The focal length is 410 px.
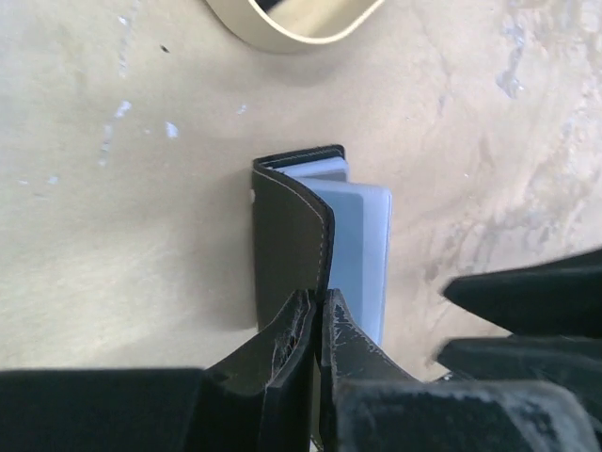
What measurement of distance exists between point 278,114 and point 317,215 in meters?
0.100

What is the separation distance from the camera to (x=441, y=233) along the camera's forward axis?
0.310 metres

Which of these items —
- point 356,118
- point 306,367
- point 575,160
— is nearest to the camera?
point 306,367

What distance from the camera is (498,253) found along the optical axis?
0.356 m

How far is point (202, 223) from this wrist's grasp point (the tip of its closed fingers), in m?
0.092

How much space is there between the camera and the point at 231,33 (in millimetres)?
203

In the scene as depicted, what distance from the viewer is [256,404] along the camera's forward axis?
4.4 centimetres

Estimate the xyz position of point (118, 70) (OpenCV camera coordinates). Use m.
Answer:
(-0.078, -0.067, 0.182)

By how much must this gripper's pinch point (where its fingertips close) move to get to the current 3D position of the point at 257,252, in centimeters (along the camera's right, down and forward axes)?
(-3.1, -1.2, 7.6)

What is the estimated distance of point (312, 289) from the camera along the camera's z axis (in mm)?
138

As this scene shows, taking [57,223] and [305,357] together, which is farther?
[57,223]

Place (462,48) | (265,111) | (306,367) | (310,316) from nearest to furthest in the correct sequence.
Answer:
(306,367), (310,316), (265,111), (462,48)

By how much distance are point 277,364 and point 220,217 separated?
5.77 inches

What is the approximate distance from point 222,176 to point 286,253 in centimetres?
6.3

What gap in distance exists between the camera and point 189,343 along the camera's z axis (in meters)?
0.223

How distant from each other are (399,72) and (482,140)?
4.06 inches

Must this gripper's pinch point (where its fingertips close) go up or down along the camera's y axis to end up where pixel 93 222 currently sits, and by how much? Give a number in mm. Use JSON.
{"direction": "up", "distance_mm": 28}

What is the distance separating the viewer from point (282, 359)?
8.3 centimetres

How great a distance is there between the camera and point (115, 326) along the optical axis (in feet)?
0.665

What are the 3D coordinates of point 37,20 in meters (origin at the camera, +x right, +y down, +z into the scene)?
(-0.101, -0.079, 0.166)

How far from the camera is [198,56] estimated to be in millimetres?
197

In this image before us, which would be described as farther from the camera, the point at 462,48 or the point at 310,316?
the point at 462,48

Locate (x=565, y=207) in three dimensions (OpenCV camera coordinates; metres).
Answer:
(0.283, -0.020, 0.404)

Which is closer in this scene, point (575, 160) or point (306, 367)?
point (306, 367)

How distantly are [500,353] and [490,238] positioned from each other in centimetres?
22.0

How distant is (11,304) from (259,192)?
11.6cm

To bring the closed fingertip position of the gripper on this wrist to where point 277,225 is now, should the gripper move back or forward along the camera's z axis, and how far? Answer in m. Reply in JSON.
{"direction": "forward", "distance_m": 0.039}
